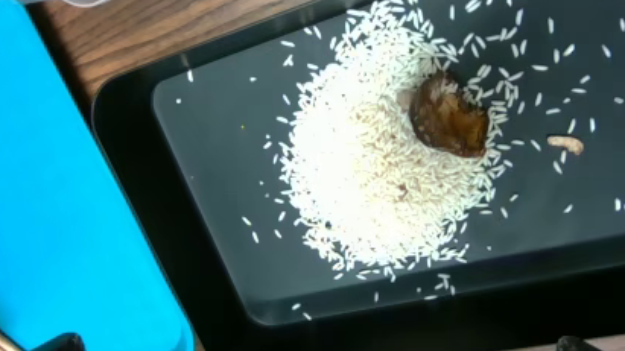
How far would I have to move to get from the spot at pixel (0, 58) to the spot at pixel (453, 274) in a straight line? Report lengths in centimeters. Approximately 28.8 centimeters.
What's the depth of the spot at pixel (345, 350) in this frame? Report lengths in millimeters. That's 286 millimeters.
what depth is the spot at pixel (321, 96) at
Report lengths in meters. Somewhere near 0.253 meters.
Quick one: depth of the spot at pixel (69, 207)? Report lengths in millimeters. Roughly 314 millimeters from the viewpoint.
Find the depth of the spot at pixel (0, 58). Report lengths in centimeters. Somewhere near 28.5 centimeters.
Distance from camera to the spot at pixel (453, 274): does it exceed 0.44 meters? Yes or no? No
